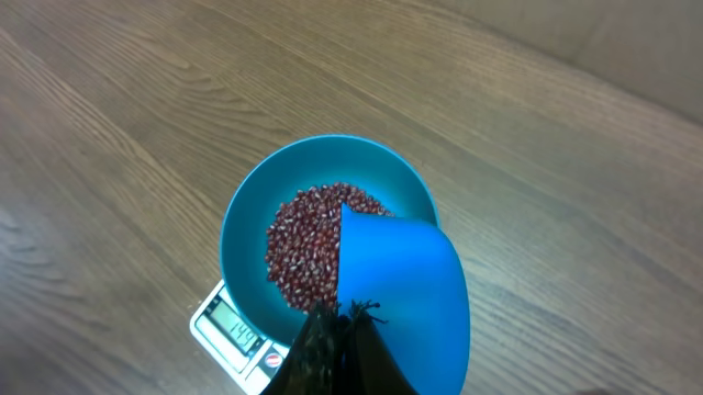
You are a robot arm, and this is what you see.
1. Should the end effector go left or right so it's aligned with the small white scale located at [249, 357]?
Left.
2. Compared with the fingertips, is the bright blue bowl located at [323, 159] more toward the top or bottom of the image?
Top.
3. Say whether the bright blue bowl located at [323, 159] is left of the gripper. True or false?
True.
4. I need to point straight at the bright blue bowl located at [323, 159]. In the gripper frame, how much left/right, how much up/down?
Left 2.3 cm, down 3.1 cm.
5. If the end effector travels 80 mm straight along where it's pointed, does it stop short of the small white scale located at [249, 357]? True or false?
True.
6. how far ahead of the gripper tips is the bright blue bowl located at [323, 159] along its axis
Around 22.8 cm.
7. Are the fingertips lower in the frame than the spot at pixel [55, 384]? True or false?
False.
